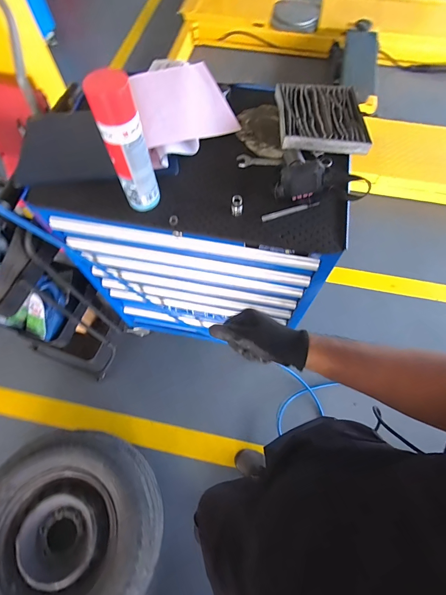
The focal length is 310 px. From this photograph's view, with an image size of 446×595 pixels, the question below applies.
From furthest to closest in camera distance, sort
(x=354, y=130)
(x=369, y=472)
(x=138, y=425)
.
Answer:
(x=138, y=425) > (x=354, y=130) > (x=369, y=472)

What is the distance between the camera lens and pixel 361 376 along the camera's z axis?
408mm

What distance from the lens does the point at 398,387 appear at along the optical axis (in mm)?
380

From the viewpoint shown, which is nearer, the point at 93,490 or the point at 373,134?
the point at 93,490

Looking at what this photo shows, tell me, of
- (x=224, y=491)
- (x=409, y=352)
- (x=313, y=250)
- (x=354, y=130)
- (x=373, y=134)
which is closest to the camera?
(x=409, y=352)

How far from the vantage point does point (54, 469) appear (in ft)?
3.843

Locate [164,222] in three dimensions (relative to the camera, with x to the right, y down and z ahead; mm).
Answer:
(-126, -162, 670)

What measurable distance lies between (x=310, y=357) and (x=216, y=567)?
43.8 cm

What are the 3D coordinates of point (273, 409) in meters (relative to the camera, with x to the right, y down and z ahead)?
(0.224, 0.501, 1.383)

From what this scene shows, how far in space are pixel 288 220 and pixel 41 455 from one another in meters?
1.249

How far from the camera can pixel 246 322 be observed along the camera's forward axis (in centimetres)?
44.4

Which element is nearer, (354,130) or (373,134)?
(354,130)

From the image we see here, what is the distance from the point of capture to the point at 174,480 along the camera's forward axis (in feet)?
4.268

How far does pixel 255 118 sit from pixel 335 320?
142.8cm

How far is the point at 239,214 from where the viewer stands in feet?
2.091

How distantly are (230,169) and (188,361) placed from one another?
1007 mm

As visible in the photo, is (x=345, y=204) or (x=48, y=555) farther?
(x=48, y=555)

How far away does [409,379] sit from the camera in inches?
14.55

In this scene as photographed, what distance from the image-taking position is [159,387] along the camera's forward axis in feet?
4.997

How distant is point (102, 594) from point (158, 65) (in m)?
1.593

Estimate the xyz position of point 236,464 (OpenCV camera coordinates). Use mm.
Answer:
(56, 697, 1290)

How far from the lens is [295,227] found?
62.3 cm

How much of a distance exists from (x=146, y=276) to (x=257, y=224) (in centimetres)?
45.1
